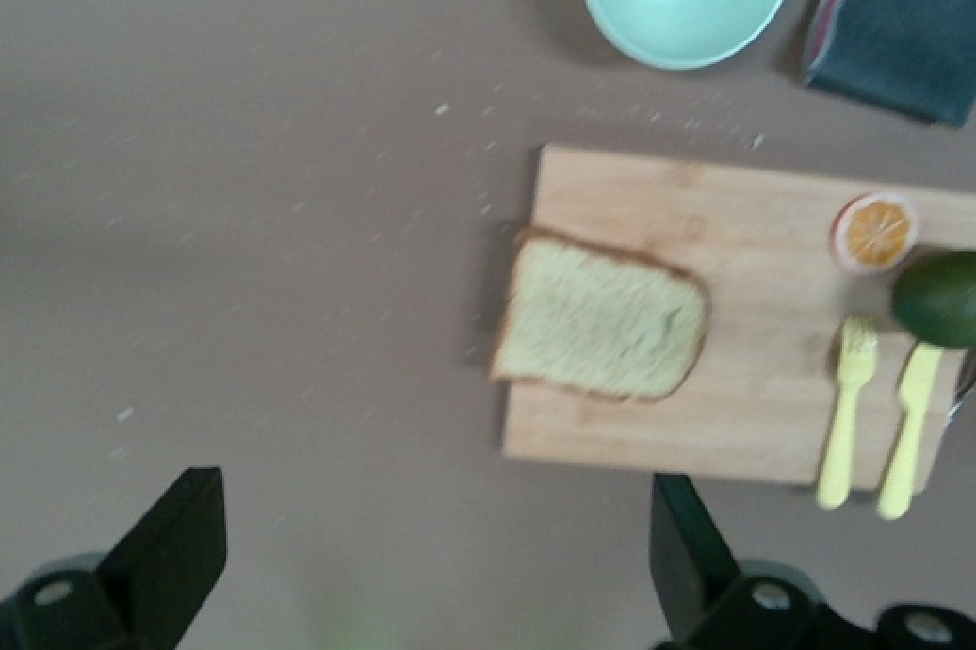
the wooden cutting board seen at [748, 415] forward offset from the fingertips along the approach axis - 36.3 centimeters
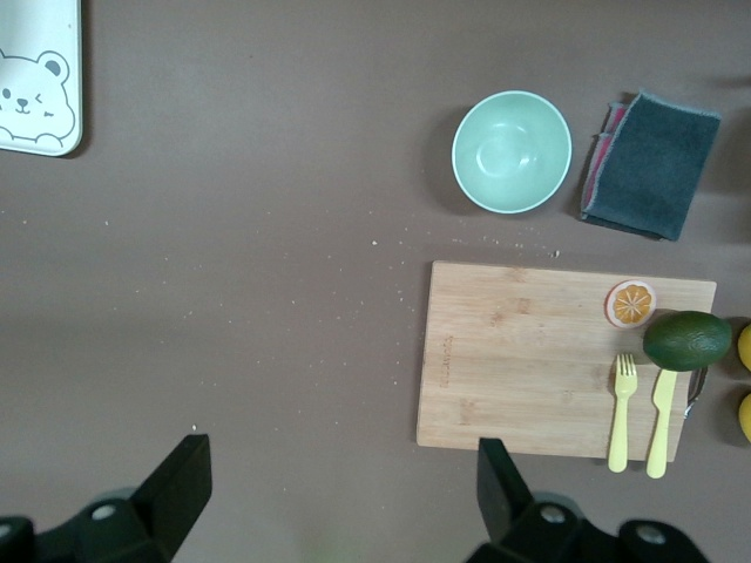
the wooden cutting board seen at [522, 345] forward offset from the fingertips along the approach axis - 37.0 centimeters
